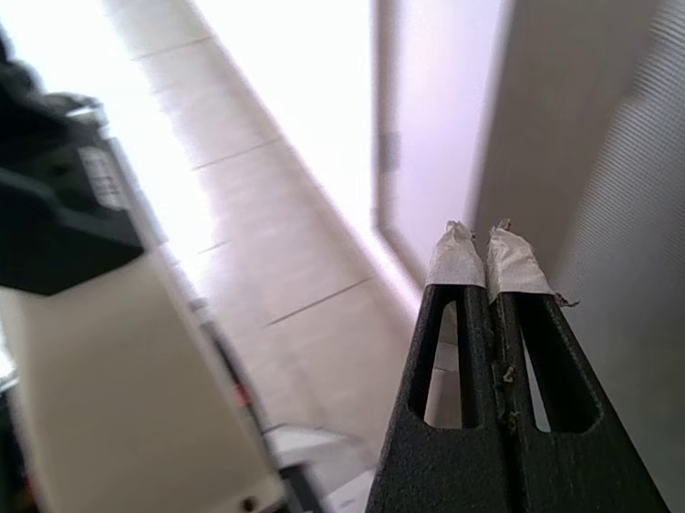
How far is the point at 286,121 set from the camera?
1.790 meters

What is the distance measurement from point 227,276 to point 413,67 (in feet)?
2.744

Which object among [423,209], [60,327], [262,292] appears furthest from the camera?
[262,292]

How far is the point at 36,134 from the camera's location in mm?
296

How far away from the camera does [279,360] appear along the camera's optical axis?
1.444m

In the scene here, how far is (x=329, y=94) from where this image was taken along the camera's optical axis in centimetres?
132.6

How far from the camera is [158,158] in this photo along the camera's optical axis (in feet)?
6.189

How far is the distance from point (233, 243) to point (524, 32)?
1352 millimetres

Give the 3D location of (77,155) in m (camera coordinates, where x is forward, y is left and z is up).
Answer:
(0.290, 0.119, 0.046)

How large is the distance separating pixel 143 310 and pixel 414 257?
43.23 inches

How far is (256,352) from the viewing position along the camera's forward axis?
1.463 m

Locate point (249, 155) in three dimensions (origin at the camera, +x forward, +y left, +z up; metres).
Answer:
(1.862, 0.274, 0.306)

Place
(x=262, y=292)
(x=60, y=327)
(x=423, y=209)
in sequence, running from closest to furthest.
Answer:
(x=60, y=327) → (x=423, y=209) → (x=262, y=292)

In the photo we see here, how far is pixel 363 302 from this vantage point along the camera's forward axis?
1.518 metres

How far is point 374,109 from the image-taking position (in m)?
1.152

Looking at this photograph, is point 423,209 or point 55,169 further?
point 423,209

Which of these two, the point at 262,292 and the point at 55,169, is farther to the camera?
the point at 262,292

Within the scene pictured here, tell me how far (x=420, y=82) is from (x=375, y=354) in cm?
70.1

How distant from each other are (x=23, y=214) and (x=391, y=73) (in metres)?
0.904

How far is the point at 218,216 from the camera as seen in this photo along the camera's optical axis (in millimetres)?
1731

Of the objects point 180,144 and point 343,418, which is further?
point 180,144

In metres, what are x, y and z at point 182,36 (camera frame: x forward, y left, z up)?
(2.255, 0.565, 0.793)

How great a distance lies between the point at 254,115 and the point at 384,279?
794 mm
